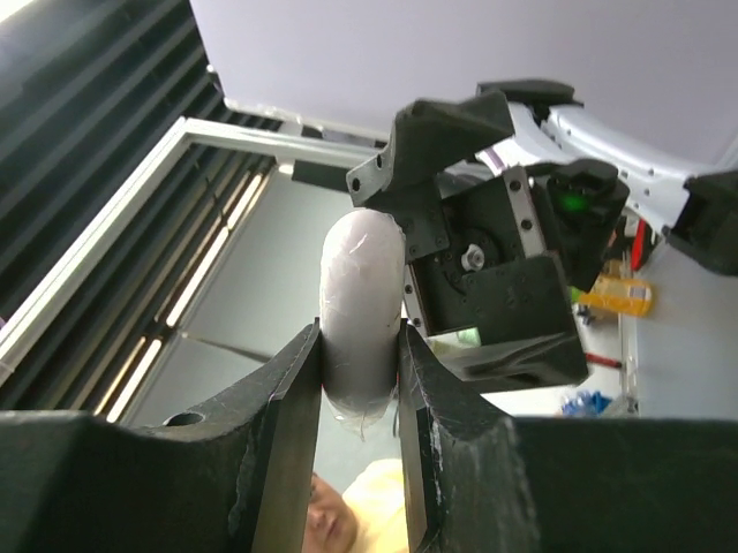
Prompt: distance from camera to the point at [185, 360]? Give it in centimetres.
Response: 284.0 centimetres

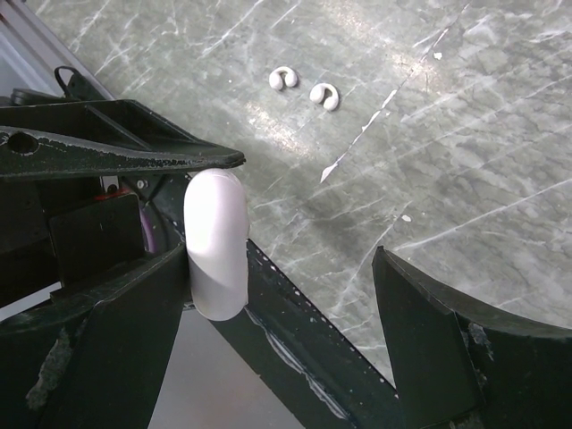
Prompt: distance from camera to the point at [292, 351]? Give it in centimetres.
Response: 38.8 centimetres

